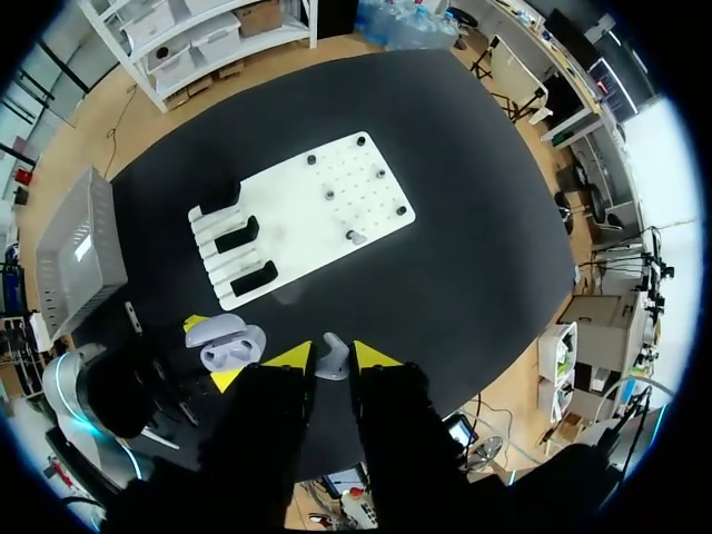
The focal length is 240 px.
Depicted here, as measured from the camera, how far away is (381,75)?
34.1 centimetres

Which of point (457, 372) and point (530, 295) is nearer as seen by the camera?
point (457, 372)

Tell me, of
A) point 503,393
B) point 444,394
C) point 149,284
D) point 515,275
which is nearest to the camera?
point 149,284

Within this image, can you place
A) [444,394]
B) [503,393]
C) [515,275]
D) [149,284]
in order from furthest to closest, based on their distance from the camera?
[503,393], [515,275], [444,394], [149,284]

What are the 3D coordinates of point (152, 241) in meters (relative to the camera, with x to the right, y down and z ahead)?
(-0.300, -0.028, 0.284)

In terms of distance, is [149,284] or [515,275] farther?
[515,275]

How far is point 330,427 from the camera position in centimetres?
29.1

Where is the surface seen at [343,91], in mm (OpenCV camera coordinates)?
(2, -289, 330)

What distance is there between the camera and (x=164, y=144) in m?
0.30

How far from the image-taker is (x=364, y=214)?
1.026 ft

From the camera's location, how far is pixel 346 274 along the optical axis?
12.21 inches

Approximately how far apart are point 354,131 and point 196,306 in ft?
1.15

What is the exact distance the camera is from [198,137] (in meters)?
0.30

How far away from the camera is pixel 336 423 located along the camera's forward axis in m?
0.29

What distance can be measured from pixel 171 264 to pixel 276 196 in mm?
191

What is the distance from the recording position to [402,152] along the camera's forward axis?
1.083 feet

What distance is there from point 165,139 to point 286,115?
237 millimetres

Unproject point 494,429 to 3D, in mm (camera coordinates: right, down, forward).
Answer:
(1050, 1175, 1034)

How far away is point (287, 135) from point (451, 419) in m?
1.06

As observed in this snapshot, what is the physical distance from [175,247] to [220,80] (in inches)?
60.59

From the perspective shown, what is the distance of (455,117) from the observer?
349 millimetres

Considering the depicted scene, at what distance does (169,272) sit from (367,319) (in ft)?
0.99
